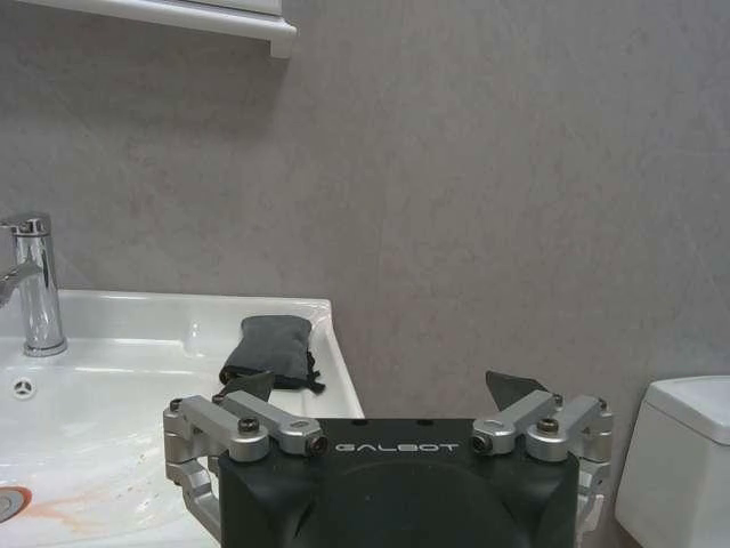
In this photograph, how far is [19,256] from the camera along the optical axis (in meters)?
0.544

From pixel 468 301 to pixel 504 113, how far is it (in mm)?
319

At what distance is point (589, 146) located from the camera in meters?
0.754

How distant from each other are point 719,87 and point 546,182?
358mm

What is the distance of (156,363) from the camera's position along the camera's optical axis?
610 mm

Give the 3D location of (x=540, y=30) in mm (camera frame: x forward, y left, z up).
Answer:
(689, -286, 388)

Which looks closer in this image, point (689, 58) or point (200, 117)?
point (200, 117)

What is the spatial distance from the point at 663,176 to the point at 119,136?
2.972ft

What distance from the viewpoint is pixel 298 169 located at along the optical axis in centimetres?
67.2

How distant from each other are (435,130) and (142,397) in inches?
22.60

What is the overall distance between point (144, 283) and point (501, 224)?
58.5cm

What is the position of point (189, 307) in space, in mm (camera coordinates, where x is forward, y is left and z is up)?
(669, 254, -46)

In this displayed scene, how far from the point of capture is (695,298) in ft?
2.874

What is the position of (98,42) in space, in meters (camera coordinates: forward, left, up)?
(0.581, 0.343, 0.310)

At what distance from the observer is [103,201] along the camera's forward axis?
2.066 feet

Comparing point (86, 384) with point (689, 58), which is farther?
point (689, 58)

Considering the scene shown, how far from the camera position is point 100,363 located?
1.941 feet

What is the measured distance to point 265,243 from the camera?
2.263 ft

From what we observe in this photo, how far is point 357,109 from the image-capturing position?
666 mm

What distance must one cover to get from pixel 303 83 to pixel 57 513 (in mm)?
622
